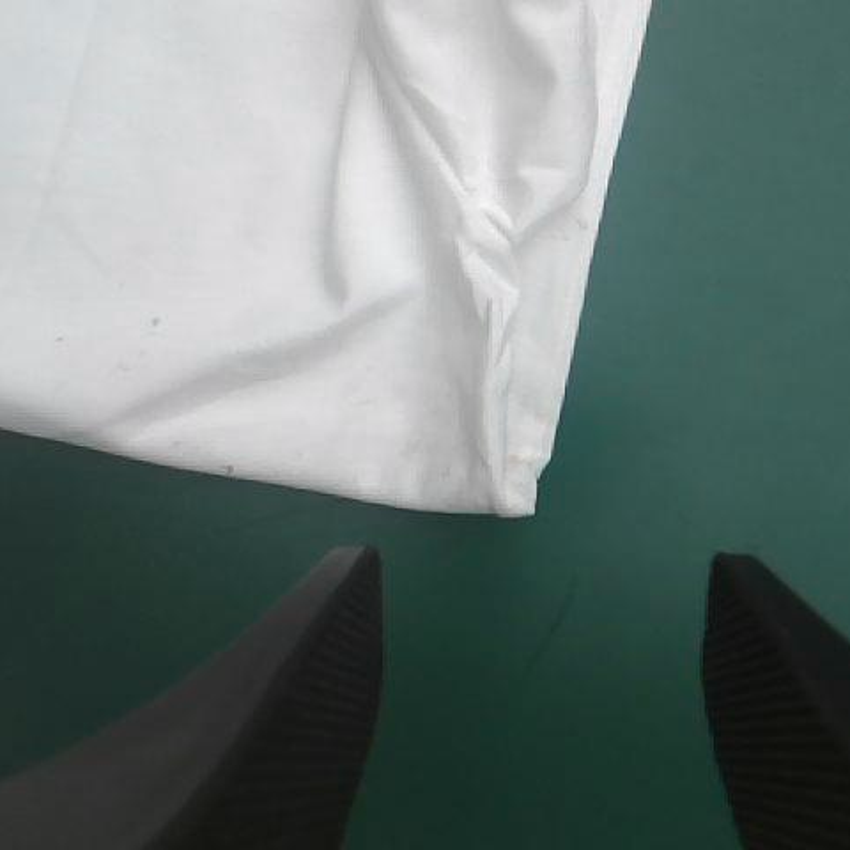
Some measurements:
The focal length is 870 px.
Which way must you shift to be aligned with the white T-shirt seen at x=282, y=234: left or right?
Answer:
left
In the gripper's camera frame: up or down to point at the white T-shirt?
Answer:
up
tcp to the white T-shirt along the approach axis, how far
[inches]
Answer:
roughly 5.9 inches
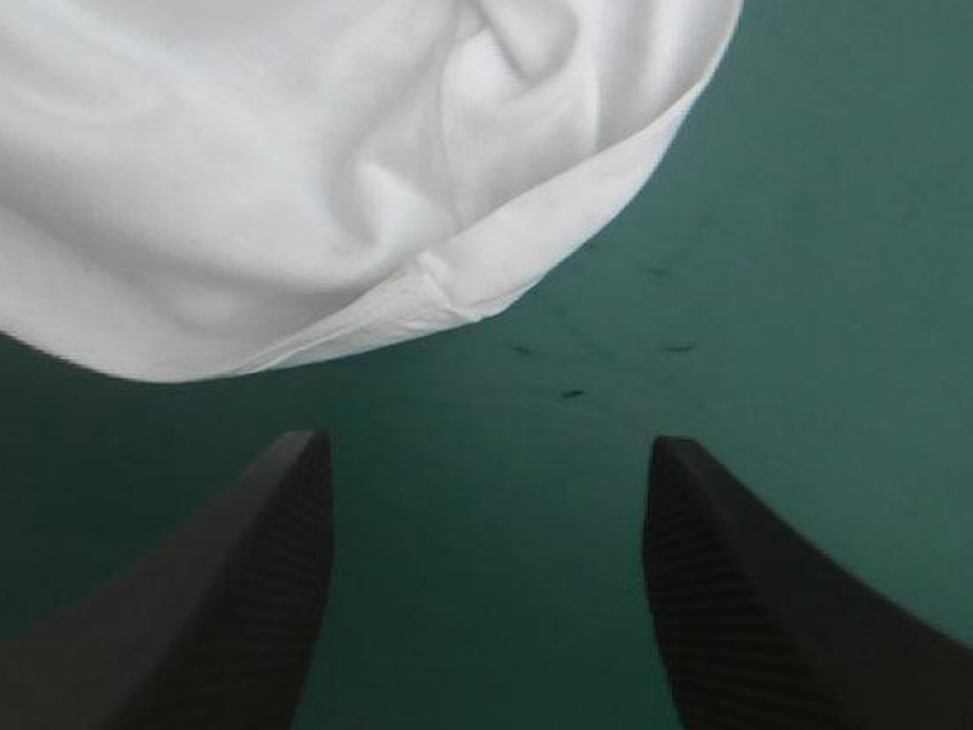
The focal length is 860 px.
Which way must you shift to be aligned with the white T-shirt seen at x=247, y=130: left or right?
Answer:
left
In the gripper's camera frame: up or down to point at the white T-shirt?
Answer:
up
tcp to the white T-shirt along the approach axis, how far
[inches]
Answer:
roughly 4.1 inches
